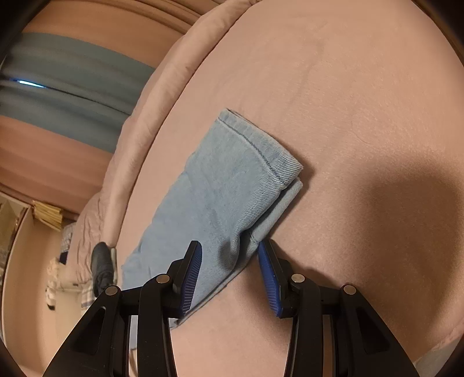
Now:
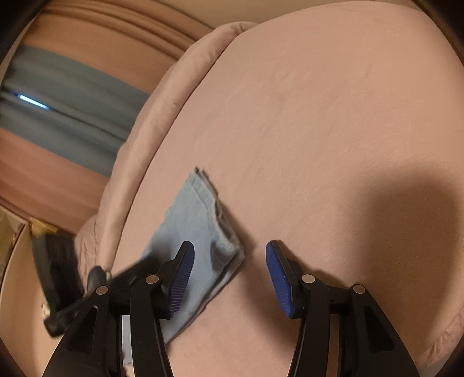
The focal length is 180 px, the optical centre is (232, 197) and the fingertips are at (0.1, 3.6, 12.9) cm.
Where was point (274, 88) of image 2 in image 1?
[309, 36]
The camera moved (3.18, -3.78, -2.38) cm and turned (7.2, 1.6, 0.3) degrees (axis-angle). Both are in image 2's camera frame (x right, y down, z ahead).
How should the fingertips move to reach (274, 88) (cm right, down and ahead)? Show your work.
Same point in image 1: (309, 36)
Lens distortion: too large to triangulate
Depth ≈ 17.0 cm
Right of the camera ≈ 4.7 cm
Down from the camera ≈ -12.0 cm
Offset = (right, down, depth) − fingertips = (4.7, -12.0, 17.0) − (0.1, 3.6, 12.9) = (4.6, -15.6, 4.1) cm
Between the fingers? no
